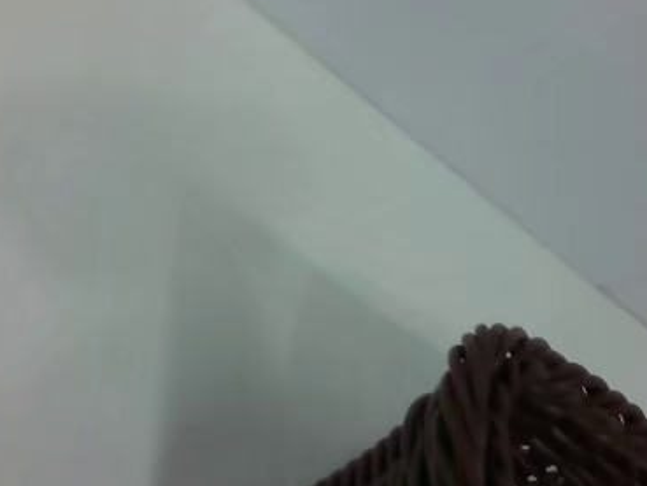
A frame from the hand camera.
Question: What's the straight distance from point x=20, y=365 over to point x=167, y=230 (cm)? No need to be exact. Tell me briefly.
Answer: My estimate is 8cm.

Question: What's the straight distance from point x=372, y=230 over to point x=179, y=300 (cm)? No need to be exact. Tell me briefly.
Answer: My estimate is 13cm.

Question: What's the straight distance from point x=111, y=199 over to point x=372, y=292 (cm)? No need to be exact. Tell me briefly.
Answer: My estimate is 13cm.

